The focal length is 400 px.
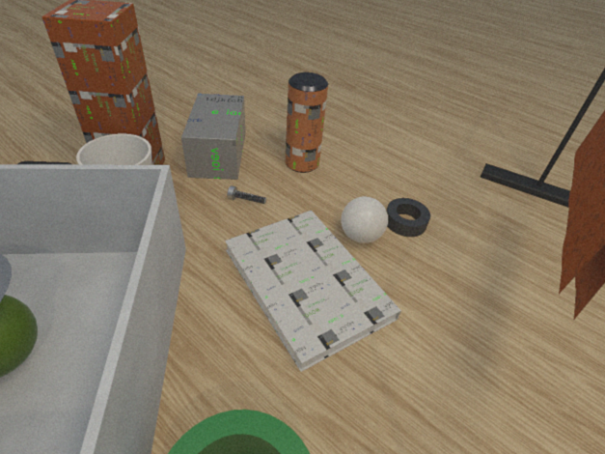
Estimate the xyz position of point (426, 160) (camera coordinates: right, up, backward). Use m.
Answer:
(0.199, 0.106, -0.647)

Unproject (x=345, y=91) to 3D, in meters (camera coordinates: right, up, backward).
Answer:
(0.088, 0.275, -0.814)

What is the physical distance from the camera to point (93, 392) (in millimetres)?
344

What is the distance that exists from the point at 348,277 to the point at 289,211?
14.2 cm

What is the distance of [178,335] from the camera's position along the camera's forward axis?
1.287 ft

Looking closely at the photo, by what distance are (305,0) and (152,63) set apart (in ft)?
2.124

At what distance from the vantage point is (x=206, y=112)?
0.580 metres

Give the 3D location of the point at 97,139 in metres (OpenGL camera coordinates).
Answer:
(-0.244, 0.104, -0.476)

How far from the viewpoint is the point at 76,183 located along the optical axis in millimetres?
390

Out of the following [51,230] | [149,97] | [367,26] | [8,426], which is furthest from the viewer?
[367,26]

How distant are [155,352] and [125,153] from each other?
0.275m

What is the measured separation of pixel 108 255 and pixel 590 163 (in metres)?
0.486

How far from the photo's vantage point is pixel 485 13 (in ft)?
4.257

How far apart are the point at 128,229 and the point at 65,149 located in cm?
26.8

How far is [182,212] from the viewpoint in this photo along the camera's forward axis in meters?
0.522

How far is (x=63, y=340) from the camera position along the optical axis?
37.7cm

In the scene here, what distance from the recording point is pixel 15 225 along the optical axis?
0.420 metres

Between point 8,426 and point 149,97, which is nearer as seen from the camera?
point 8,426

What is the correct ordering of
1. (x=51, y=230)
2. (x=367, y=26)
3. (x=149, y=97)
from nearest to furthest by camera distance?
(x=51, y=230)
(x=149, y=97)
(x=367, y=26)

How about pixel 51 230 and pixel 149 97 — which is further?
pixel 149 97

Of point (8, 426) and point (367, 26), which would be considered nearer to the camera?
point (8, 426)

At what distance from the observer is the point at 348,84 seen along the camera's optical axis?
2.749ft

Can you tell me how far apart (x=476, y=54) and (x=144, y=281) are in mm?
1023
